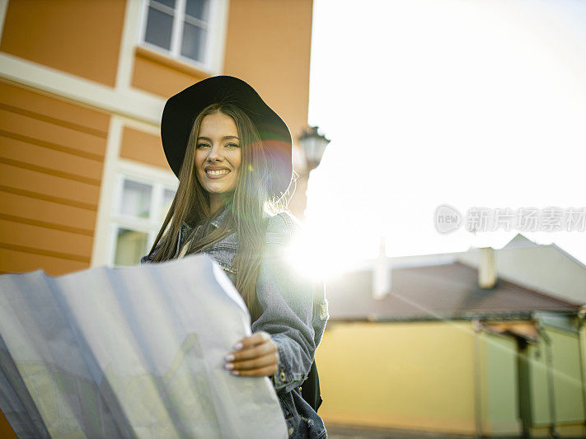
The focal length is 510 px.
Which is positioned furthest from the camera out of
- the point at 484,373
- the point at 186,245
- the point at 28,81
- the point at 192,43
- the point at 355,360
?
the point at 355,360

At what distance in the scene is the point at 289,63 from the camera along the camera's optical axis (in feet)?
23.7

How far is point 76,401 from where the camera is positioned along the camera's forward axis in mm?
960

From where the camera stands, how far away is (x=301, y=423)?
1.26 m

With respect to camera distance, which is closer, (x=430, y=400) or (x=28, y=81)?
(x=28, y=81)

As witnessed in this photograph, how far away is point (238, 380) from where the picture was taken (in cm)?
86

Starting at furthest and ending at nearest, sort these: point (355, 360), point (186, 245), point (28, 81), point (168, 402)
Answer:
point (355, 360) → point (28, 81) → point (186, 245) → point (168, 402)

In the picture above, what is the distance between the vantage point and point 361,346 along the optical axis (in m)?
19.0

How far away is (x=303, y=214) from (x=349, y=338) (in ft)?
45.1

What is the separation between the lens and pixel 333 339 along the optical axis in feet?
65.5

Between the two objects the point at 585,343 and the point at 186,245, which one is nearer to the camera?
the point at 186,245

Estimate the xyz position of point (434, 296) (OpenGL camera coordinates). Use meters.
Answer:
(5.37, -2.91, -19.38)

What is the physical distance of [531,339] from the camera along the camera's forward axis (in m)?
16.1

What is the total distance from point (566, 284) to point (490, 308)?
5464 mm

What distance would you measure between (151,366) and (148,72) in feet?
18.8

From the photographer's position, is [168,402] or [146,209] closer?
[168,402]

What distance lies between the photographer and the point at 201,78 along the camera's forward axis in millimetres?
6136

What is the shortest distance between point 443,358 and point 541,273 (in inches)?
289

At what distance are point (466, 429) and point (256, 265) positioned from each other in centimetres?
1672

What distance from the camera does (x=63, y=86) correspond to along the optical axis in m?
5.44

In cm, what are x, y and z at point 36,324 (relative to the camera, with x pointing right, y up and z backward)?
(-47, -19, -93)

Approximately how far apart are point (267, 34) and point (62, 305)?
6750 mm

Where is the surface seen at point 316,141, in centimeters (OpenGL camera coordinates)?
(27, 92, -601)
